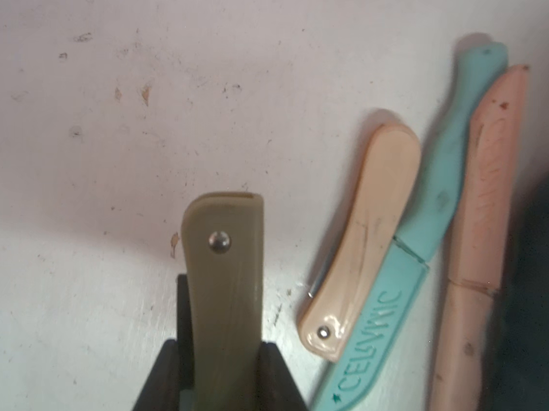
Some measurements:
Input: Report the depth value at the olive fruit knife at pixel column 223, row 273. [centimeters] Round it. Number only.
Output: 8
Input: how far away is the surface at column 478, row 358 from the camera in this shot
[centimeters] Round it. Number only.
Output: 16
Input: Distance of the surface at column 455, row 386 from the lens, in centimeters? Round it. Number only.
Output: 16
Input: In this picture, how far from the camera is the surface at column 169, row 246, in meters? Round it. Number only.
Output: 0.14
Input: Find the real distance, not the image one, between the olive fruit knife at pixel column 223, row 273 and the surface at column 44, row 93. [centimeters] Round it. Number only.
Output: 11
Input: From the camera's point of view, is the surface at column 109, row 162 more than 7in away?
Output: Nope.
